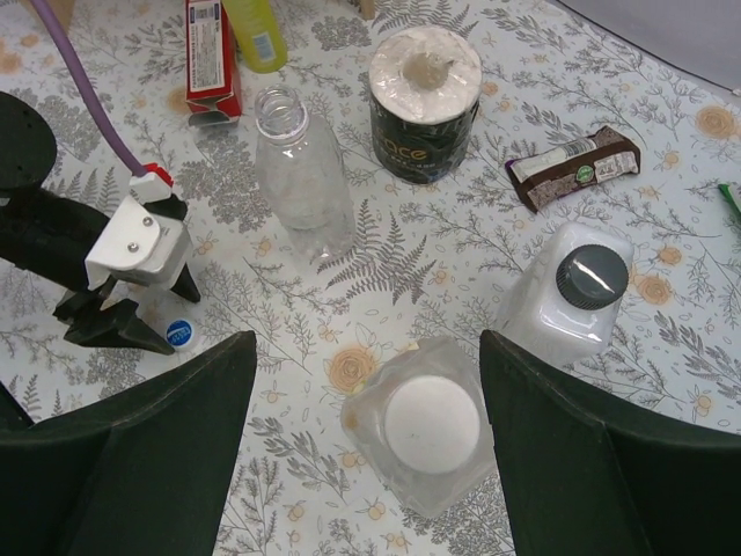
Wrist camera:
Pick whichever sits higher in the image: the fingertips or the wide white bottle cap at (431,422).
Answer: the fingertips
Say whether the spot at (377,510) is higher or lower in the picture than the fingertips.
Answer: lower
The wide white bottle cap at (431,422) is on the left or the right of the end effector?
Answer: right
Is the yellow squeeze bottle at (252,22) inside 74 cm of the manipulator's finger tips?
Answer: yep
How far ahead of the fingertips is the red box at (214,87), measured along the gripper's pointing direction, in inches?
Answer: 14.9 in
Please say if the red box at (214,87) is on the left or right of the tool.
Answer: left
